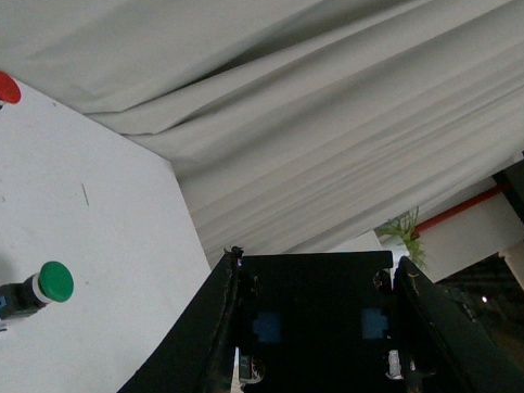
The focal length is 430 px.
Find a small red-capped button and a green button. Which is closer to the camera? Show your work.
Small red-capped button: pixel (2, 86), depth ≈ 44.0 cm
Green button: pixel (55, 279), depth ≈ 38.4 cm
Compare the depths: 38.4 < 44.0
Closer to the camera: green button
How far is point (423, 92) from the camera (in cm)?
107.6
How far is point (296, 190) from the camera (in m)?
1.28
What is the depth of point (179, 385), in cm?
6.1
